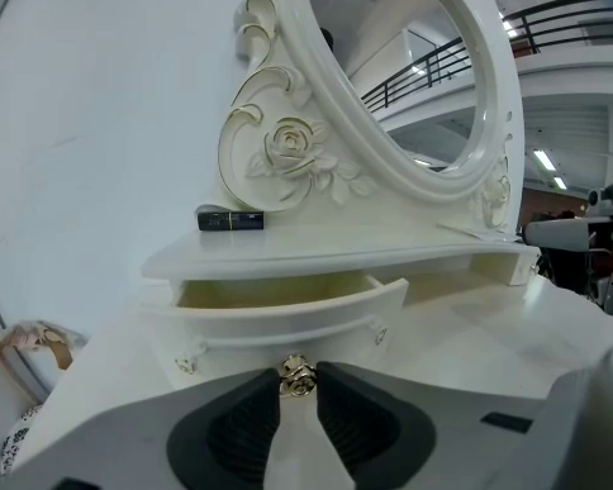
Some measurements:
Quick one: point (352, 403) or point (454, 232), which is farther out from the camera? Answer: point (454, 232)
6 cm — is the gold knob seen at (297, 377) closer than that to the camera? Reply YES or NO. It may not be in the frame, in which case answer "N/A". Answer: NO
Next, the distance between point (448, 262) and point (467, 343). Answer in centimeters. Just the number. Answer: 22.7
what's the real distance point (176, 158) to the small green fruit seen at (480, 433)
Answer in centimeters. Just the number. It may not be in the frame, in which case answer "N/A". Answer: N/A
